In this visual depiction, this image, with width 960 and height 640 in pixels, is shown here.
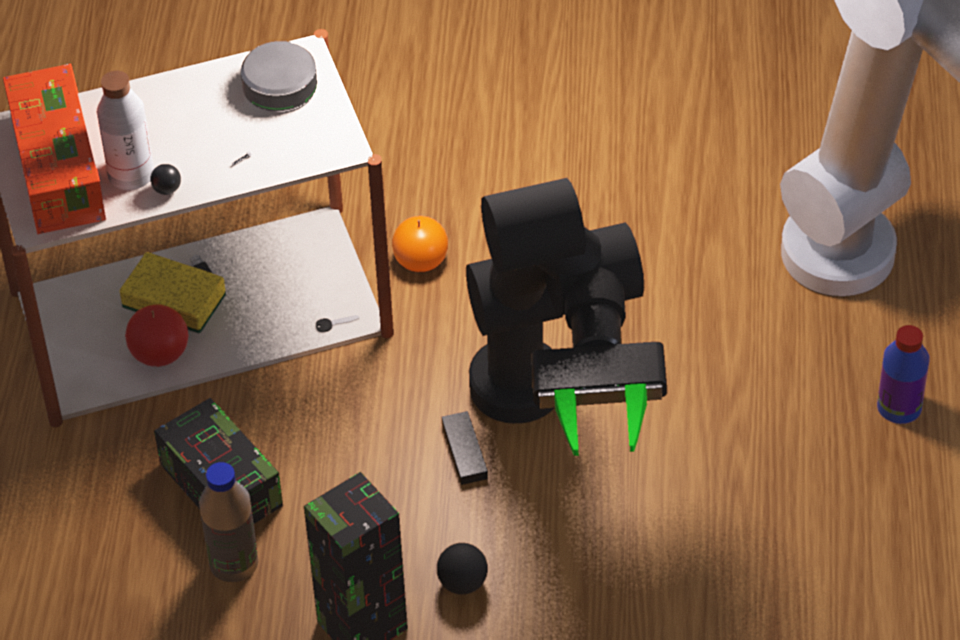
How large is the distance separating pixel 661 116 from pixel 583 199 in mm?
173

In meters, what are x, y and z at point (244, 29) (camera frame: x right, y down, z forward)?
(-0.307, -0.379, 3.670)

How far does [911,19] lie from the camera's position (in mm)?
2952

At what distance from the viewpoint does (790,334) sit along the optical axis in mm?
3314

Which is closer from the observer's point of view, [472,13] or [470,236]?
[470,236]

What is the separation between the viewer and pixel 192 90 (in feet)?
10.424

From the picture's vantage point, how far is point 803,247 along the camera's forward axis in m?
3.355

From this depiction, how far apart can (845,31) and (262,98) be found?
0.886 m

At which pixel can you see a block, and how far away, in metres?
(464,448), 3.195 metres

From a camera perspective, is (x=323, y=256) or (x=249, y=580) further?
(x=323, y=256)

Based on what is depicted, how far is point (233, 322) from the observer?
333.5 cm

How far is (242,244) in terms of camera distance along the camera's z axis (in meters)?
3.415

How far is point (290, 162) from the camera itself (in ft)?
10.175

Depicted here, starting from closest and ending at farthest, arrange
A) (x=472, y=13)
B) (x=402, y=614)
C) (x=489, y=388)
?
(x=402, y=614)
(x=489, y=388)
(x=472, y=13)

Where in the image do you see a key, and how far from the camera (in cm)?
(329, 323), 332.6 cm

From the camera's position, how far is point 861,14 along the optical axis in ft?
9.828

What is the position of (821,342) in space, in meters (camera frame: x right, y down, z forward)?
(0.401, 0.026, 3.305)

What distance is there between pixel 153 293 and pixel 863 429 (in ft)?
2.777

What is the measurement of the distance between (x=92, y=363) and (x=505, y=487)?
20.35 inches
